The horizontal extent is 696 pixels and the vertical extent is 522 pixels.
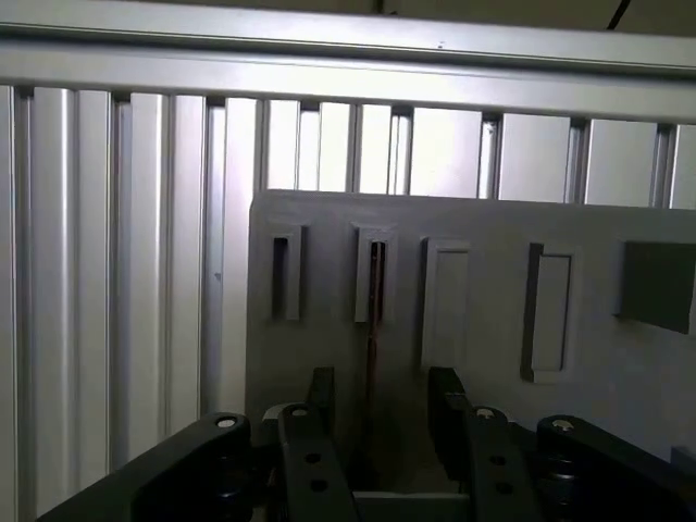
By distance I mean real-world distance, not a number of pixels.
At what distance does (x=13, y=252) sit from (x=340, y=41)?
0.166 meters

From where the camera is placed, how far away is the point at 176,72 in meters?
0.178

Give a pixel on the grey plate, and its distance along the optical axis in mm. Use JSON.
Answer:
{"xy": [491, 224], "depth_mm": 178}

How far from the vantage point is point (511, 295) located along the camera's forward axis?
0.181 meters

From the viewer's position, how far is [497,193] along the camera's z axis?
0.614 ft

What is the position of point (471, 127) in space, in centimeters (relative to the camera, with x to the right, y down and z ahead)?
(5.3, -5.9, 18.5)

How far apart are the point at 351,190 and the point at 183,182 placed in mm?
72

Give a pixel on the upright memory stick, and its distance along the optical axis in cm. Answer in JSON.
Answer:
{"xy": [372, 311], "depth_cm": 17.1}

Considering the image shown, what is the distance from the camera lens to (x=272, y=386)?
7.19 inches

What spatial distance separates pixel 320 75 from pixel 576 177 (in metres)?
0.121

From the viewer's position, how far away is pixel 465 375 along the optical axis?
184 mm

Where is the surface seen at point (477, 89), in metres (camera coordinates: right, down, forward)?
(0.056, -0.076, 0.184)

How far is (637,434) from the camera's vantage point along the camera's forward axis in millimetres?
190

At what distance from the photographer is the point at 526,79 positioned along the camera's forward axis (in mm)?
188

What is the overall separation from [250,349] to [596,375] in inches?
5.94

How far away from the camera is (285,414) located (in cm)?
10.9
